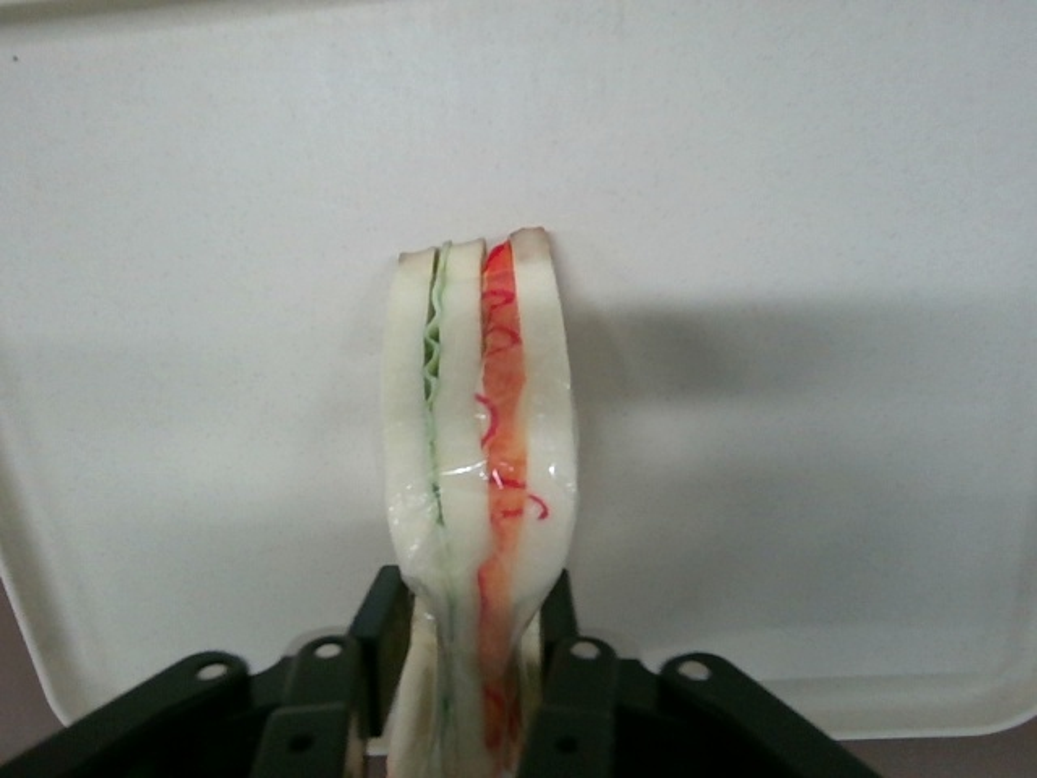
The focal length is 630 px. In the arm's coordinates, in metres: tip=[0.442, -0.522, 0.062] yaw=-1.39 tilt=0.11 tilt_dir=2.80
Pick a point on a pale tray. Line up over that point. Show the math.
Pale tray: pixel (809, 195)
Going straight down, the gripper lands at: (476, 598)
Error right in the picture: about 0.096 m
Error up in the picture: about 0.101 m
Picture right, in the arm's axes = (cos(yaw), sin(yaw)) = (cos(-1.39), sin(-1.39)) = (0.180, -0.984)
Picture up, in the arm's axes = (-sin(yaw), cos(yaw)) = (0.984, 0.180)
Move = error right * picture right + error up * picture up = 0.096 * (0.180, -0.984) + 0.101 * (0.984, 0.180) = (0.117, -0.076) m
Goal = tip + move = (0.442, -0.522) + (0.117, -0.076) = (0.559, -0.598) m
Length of the move = sqrt(0.117^2 + (-0.076)^2) = 0.140 m
Lined up to begin with (within 0.02 m)? 0.140 >= 0.02, so no
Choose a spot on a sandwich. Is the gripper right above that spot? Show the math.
Sandwich: pixel (480, 422)
Going straight down, the gripper lands at: (476, 598)
Error right in the picture: about 0.003 m
Error up in the picture: about 0.050 m
Picture right, in the arm's axes = (cos(yaw), sin(yaw)) = (cos(-1.39), sin(-1.39)) = (0.180, -0.984)
Picture up, in the arm's axes = (-sin(yaw), cos(yaw)) = (0.984, 0.180)
Move = error right * picture right + error up * picture up = 0.003 * (0.180, -0.984) + 0.050 * (0.984, 0.180) = (0.050, 0.006) m
Goal = tip + move = (0.442, -0.522) + (0.050, 0.006) = (0.492, -0.516) m
Length of the move = sqrt(0.050^2 + 0.006^2) = 0.050 m
Lined up (within 0.02 m)? 0.050 >= 0.02, so no
